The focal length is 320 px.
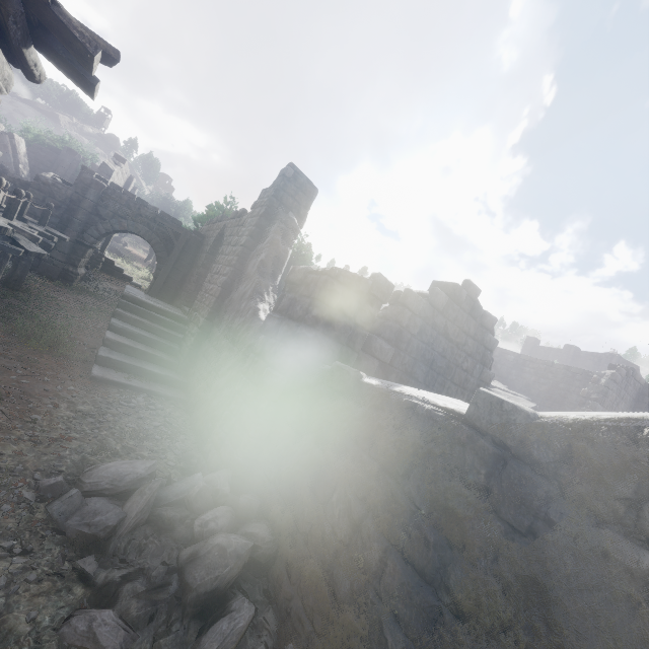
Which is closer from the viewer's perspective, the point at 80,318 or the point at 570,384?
the point at 80,318

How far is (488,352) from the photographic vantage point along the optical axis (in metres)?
8.89

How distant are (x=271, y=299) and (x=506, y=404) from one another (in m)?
6.66

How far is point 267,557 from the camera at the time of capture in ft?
13.4

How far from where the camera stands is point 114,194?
1488 cm

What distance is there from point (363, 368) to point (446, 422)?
10.9ft

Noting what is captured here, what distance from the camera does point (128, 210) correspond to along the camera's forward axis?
50.0ft

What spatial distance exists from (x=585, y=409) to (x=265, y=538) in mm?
15875

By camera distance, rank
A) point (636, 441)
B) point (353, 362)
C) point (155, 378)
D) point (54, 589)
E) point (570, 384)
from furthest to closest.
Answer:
point (570, 384), point (155, 378), point (353, 362), point (54, 589), point (636, 441)

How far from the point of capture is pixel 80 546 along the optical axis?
3719mm

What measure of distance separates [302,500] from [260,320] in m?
4.35

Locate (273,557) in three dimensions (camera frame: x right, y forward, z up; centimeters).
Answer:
(-66, 417, -299)

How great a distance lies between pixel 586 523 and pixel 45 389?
8.24 meters

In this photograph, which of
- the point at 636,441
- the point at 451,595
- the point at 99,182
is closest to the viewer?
the point at 636,441

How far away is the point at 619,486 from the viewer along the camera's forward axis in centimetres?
217

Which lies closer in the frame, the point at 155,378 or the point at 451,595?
the point at 451,595

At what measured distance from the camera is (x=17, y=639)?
273 centimetres

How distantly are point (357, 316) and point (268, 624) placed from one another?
422cm

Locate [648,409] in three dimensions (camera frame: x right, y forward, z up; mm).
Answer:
(16365, 16391, -4277)

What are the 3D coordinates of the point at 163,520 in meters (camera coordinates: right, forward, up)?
(-2.09, 4.23, -2.56)

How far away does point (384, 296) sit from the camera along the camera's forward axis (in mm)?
5879

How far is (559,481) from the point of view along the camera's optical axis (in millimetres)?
2412

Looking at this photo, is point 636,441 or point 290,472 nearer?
point 636,441
